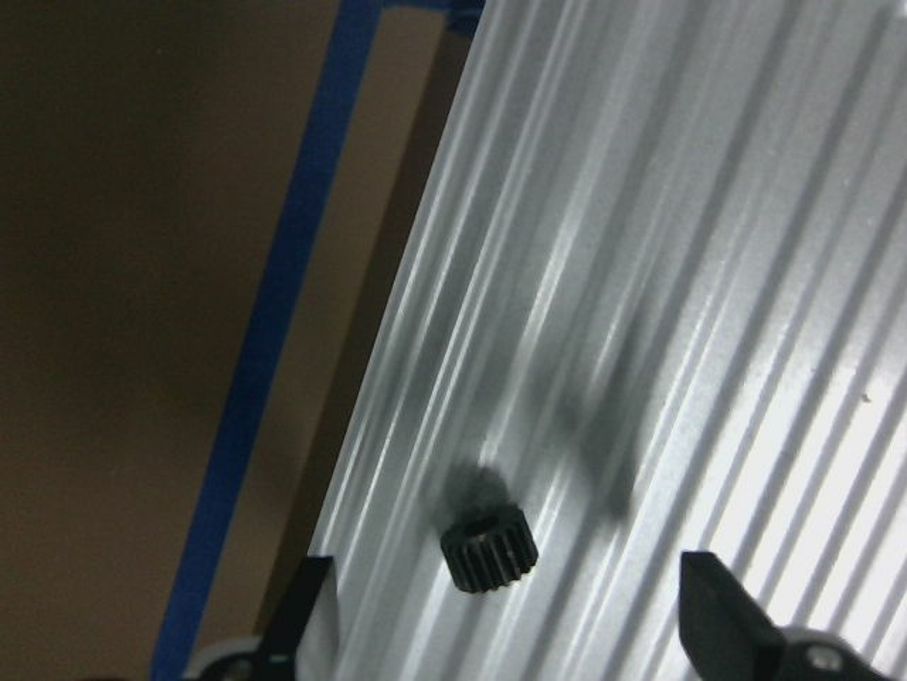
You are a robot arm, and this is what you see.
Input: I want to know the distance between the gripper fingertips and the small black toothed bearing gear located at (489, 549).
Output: 0.5 inches
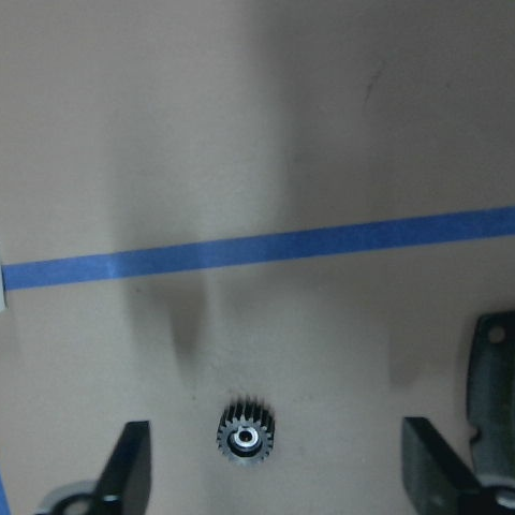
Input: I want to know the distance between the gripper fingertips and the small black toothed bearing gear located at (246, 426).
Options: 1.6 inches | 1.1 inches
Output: 1.1 inches
